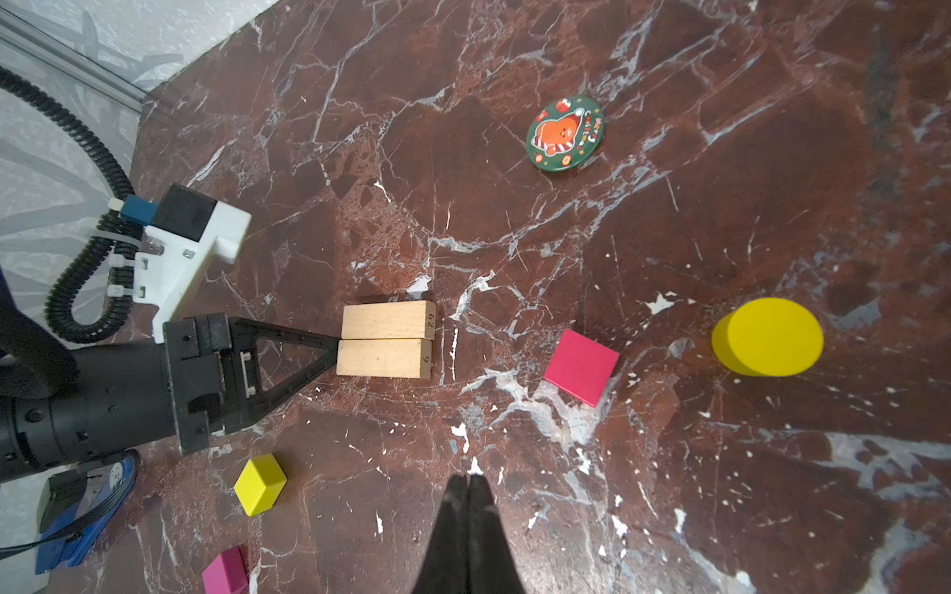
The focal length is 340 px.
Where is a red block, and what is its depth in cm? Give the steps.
Location: (582, 364)
Endpoints: (568, 392), (593, 341)
Apparent size = √((593 - 568)² + (392 - 341)²) = 57 px
Actual size ≈ 2.9 cm
Depth = focal length × actual size / apparent size = 340 × 2.9 / 57 = 17.3 cm
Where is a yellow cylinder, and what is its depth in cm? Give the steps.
Location: (767, 339)
Endpoints: (767, 298), (767, 375)
Apparent size = 375 - 298 = 77 px
Actual size ≈ 3.0 cm
Depth = focal length × actual size / apparent size = 340 × 3.0 / 77 = 13.2 cm
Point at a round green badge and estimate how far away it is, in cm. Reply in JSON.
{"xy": [566, 130], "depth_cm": 21.4}
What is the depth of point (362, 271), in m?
0.281
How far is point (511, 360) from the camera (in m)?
0.213
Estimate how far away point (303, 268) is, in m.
0.313
